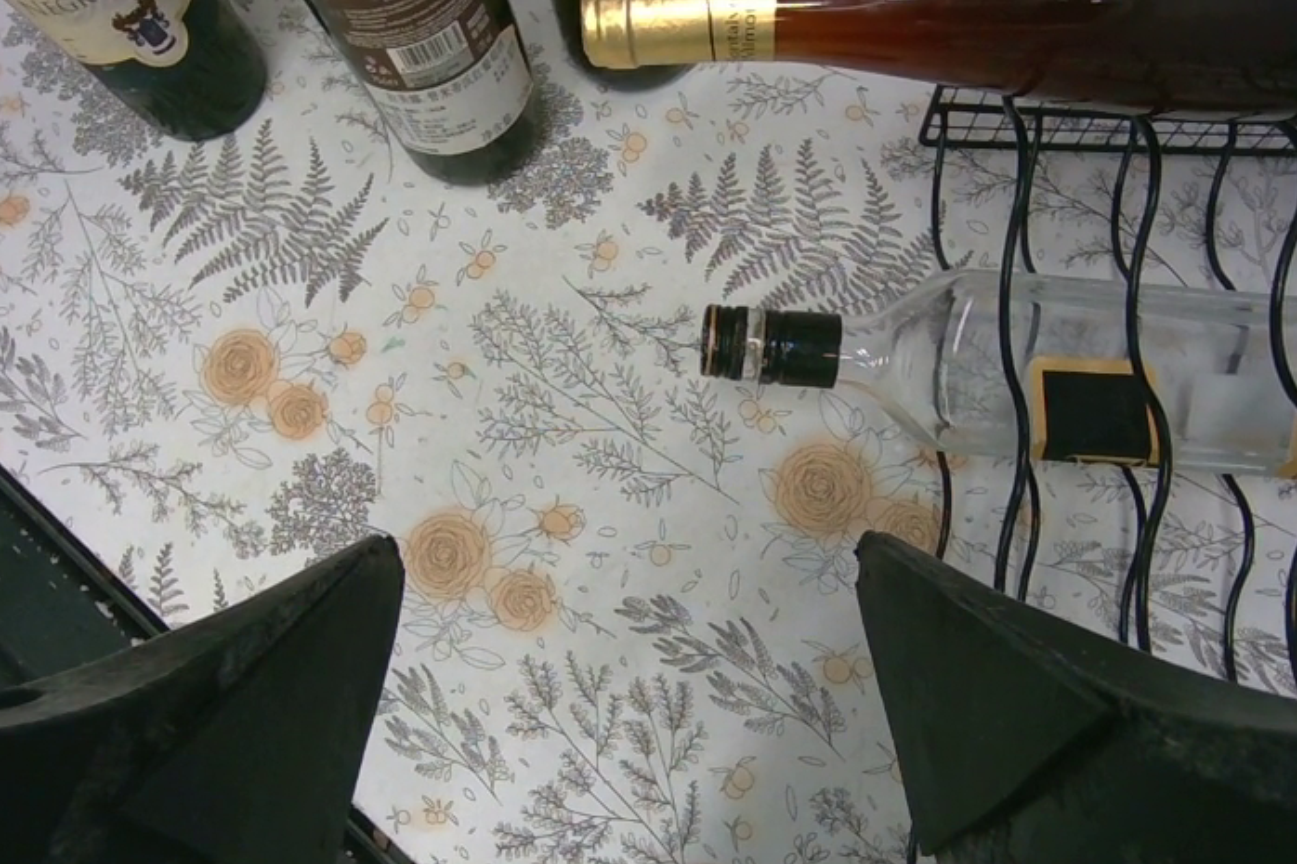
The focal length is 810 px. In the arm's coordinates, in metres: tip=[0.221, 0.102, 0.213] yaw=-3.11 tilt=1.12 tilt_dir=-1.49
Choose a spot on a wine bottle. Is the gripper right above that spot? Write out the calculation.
Wine bottle: pixel (1184, 56)
Where the gripper would land: (688, 606)
Offset right in the picture ≈ 0.152 m
Offset up in the picture ≈ 0.143 m
Picture right, in the arm's axes = (cos(yaw), sin(yaw)) = (cos(-3.11), sin(-3.11)) = (-1.000, -0.032)
Picture up, in the arm's axes = (-sin(yaw), cos(yaw)) = (0.032, -1.000)
Move = offset right × picture right + offset up × picture up = 0.152 × (-1.000, -0.032) + 0.143 × (0.032, -1.000) = (-0.147, -0.148) m
Goal = tip + move = (0.221, 0.102) + (-0.147, -0.148) = (0.074, -0.046) m
Length of the move = √((-0.147)² + (-0.148)²) = 0.209 m
Lined up (within 0.02 m)? 0.209 ≥ 0.02, so no
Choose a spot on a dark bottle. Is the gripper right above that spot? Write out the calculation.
Dark bottle: pixel (430, 47)
Where the gripper would land: (688, 606)
Offset right in the picture ≈ -0.089 m
Offset up in the picture ≈ 0.207 m
Picture right, in the arm's axes = (cos(yaw), sin(yaw)) = (cos(-3.11), sin(-3.11)) = (-1.000, -0.032)
Picture up, in the arm's axes = (-sin(yaw), cos(yaw)) = (0.032, -1.000)
Move = offset right × picture right + offset up × picture up = -0.089 × (-1.000, -0.032) + 0.207 × (0.032, -1.000) = (0.096, -0.204) m
Goal = tip + move = (0.221, 0.102) + (0.096, -0.204) = (0.317, -0.102) m
Length of the move = √(0.096² + (-0.204)²) = 0.225 m
Lined up (within 0.02 m)? 0.225 ≥ 0.02, so no
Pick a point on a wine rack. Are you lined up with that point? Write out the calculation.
Wine rack: pixel (976, 121)
Where the gripper would land: (688, 606)
Offset right in the picture ≈ 0.145 m
Offset up in the picture ≈ 0.228 m
Picture right, in the arm's axes = (cos(yaw), sin(yaw)) = (cos(-3.11), sin(-3.11)) = (-1.000, -0.032)
Picture up, in the arm's axes = (-sin(yaw), cos(yaw)) = (0.032, -1.000)
Move = offset right × picture right + offset up × picture up = 0.145 × (-1.000, -0.032) + 0.228 × (0.032, -1.000) = (-0.138, -0.233) m
Goal = tip + move = (0.221, 0.102) + (-0.138, -0.233) = (0.083, -0.131) m
Length of the move = √((-0.138)² + (-0.233)²) = 0.271 m
Lined up (within 0.02 m)? 0.271 ≥ 0.02, so no
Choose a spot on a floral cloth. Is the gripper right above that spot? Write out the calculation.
Floral cloth: pixel (281, 350)
Where the gripper would land: (688, 606)
Offset right in the picture ≈ -0.200 m
Offset up in the picture ≈ 0.127 m
Picture right, in the arm's axes = (cos(yaw), sin(yaw)) = (cos(-3.11), sin(-3.11)) = (-1.000, -0.032)
Picture up, in the arm's axes = (-sin(yaw), cos(yaw)) = (0.032, -1.000)
Move = offset right × picture right + offset up × picture up = -0.200 × (-1.000, -0.032) + 0.127 × (0.032, -1.000) = (0.204, -0.121) m
Goal = tip + move = (0.221, 0.102) + (0.204, -0.121) = (0.425, -0.019) m
Length of the move = √(0.204² + (-0.121)²) = 0.237 m
Lined up (within 0.02 m)? 0.237 ≥ 0.02, so no
